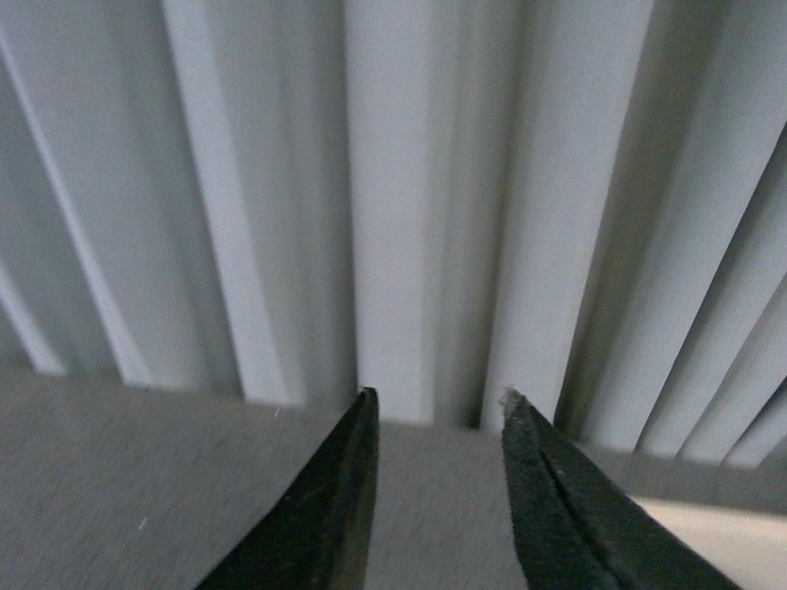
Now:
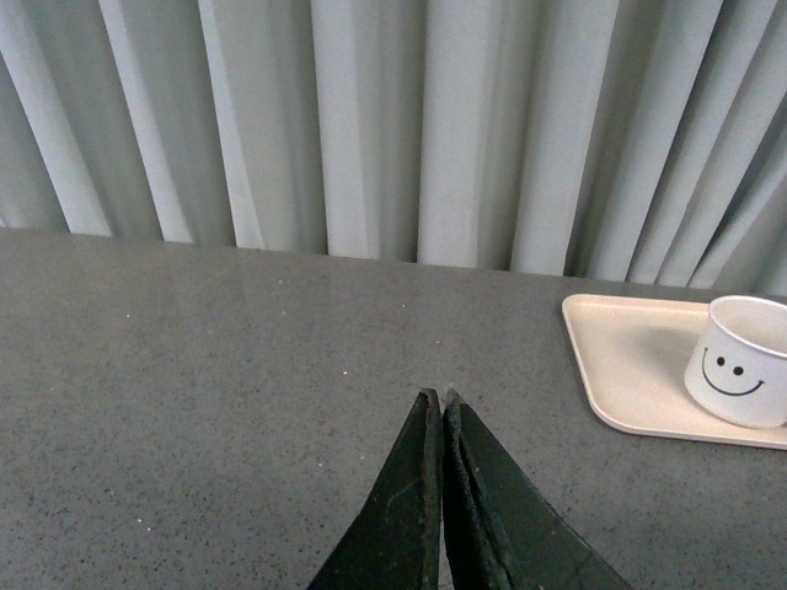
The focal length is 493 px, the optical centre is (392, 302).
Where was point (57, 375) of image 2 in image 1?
out of view
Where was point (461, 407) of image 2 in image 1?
on the gripper
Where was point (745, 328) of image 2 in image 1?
out of view
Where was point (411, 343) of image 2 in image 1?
hidden
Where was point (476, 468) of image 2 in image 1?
on the gripper
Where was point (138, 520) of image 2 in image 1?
out of view
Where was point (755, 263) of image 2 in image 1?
out of view
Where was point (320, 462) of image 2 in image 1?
out of view
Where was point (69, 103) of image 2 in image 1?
out of view
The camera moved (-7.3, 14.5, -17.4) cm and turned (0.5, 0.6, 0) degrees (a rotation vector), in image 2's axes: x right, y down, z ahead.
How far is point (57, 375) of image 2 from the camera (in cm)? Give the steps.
In image 1: out of view, so can't triangulate
Depth by eye: about 47.0 cm
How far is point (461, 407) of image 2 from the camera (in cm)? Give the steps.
In image 1: it moves with the camera, so can't triangulate
Depth by eye: about 9.1 cm
